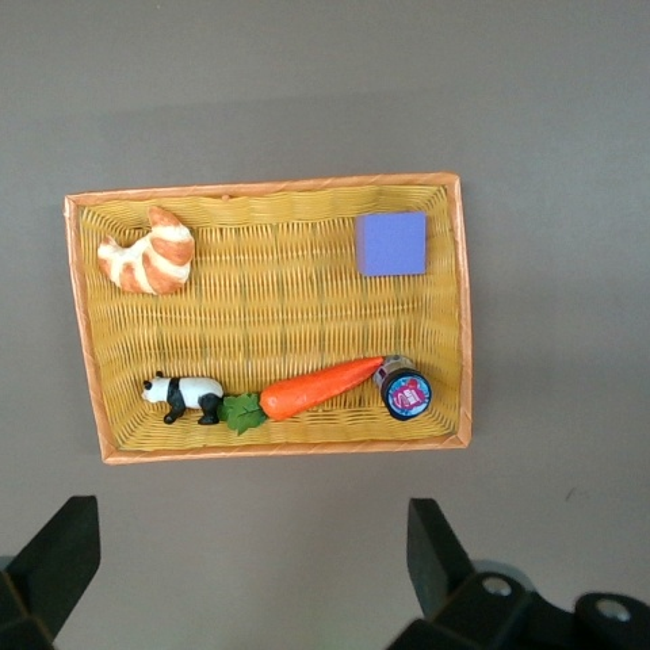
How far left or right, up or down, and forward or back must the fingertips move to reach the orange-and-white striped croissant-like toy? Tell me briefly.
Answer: 13cm left, 10cm up and 38cm forward in the gripper frame.
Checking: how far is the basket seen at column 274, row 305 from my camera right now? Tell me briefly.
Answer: The camera is 59cm from the basket.
